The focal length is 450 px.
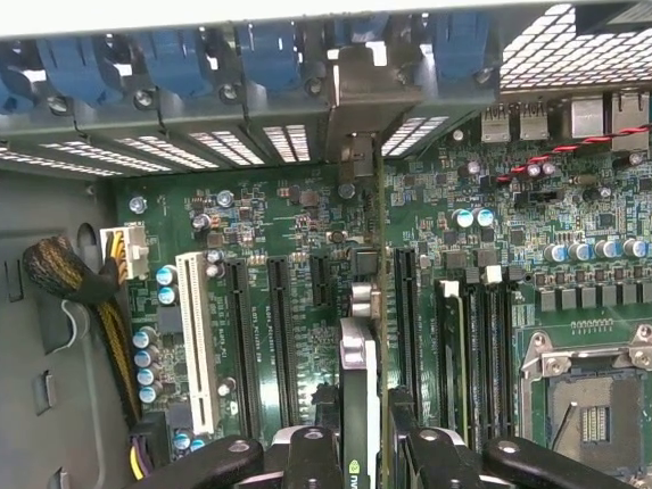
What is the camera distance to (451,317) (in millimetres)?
210

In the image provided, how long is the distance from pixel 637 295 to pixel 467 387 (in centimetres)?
9.8

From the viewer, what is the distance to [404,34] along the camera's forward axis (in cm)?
10.5

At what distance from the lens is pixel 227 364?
8.77 inches

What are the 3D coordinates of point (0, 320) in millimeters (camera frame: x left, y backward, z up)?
(105, -146, -25)

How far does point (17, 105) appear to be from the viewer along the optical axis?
10.4 centimetres

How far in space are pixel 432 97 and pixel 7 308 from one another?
15.0 centimetres

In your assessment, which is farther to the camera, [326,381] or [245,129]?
[326,381]

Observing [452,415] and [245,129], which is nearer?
[245,129]

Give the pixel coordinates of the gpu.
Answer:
[361, 363]

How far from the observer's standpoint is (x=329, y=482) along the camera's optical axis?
8.4 cm

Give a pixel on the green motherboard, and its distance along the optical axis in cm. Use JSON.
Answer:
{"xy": [522, 201], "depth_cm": 21.9}

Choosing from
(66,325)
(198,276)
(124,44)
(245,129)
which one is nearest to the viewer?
(124,44)

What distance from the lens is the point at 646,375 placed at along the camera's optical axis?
22.5 cm

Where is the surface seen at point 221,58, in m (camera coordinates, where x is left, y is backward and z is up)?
(0.024, -0.106, 0.044)

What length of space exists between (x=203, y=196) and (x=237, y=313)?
0.059 metres

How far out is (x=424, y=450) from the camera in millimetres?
96

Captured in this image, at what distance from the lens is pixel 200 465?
0.300 ft

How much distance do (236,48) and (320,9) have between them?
0.043 m
